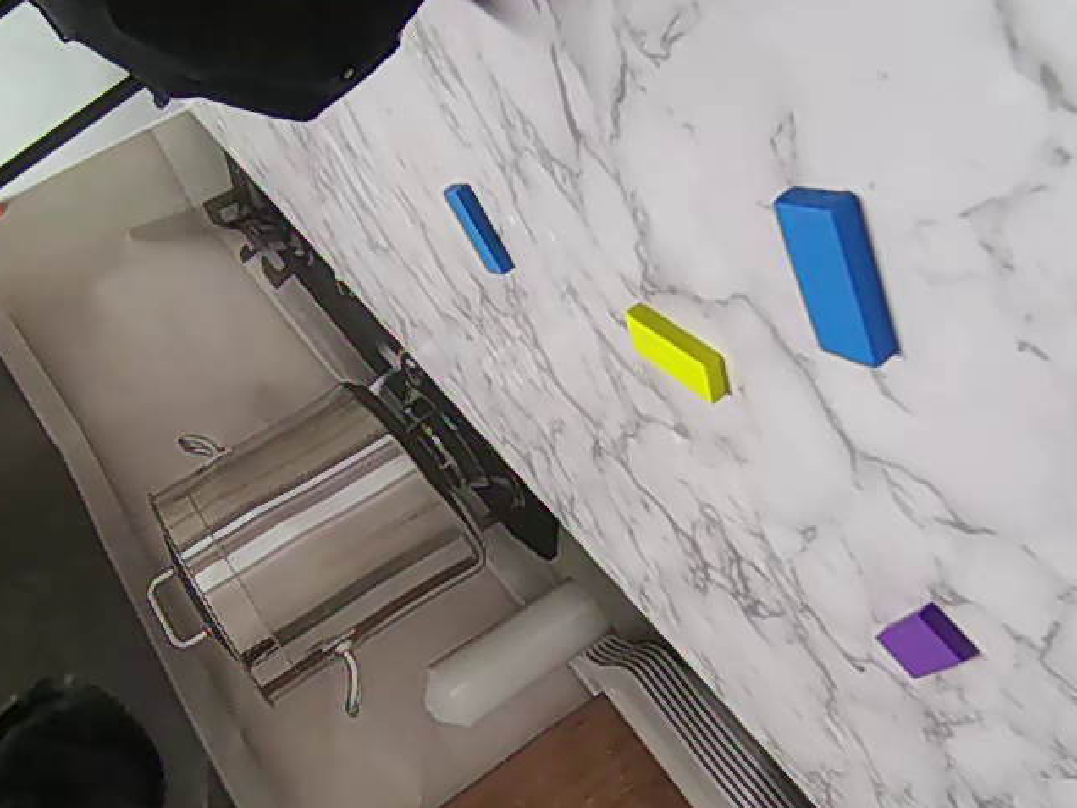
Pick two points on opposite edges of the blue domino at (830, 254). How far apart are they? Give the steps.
Physical size ≈ 4.5 cm
Edges: (812, 188), (862, 364)
Size in the image = √((862 − 812)² + (364 − 188)²) = 183 px
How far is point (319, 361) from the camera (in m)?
0.989
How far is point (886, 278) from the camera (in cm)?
20.9
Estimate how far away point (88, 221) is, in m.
1.072
